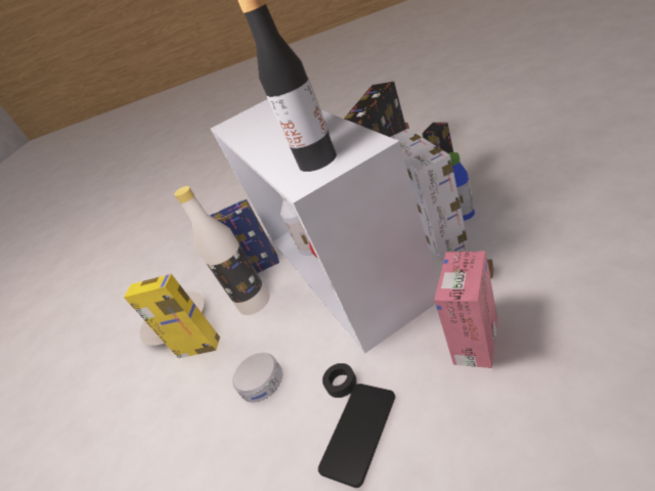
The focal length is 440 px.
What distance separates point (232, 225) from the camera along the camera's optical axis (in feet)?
3.232

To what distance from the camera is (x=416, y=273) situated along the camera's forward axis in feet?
2.432

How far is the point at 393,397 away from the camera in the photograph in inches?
26.57

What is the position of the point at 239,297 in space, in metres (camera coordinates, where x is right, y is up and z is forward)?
(-0.181, -0.108, 0.926)

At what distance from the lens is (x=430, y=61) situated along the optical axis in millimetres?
1792

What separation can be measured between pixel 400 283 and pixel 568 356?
0.271m

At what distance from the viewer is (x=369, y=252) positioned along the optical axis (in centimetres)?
67.6

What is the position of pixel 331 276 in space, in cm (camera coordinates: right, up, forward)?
(0.6, -4.7, 66.2)

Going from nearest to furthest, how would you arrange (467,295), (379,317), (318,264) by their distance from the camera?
(467,295), (379,317), (318,264)

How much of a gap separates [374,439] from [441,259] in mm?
384

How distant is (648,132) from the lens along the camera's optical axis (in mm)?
960

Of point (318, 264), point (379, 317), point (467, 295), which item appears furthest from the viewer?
point (318, 264)

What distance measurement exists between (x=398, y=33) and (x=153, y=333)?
1.979 meters

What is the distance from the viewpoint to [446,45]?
6.169 ft

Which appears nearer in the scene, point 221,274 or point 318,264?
point 221,274

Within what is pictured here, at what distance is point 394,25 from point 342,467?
2.415m

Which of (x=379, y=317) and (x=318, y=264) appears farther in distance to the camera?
(x=318, y=264)

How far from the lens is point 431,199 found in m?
0.794

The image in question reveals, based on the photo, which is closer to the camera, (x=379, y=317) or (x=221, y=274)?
(x=379, y=317)

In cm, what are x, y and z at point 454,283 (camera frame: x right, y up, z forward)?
(17.9, -5.4, 61.1)

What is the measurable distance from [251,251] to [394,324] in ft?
1.352

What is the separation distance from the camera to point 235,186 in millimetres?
1498

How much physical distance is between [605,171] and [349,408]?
726mm
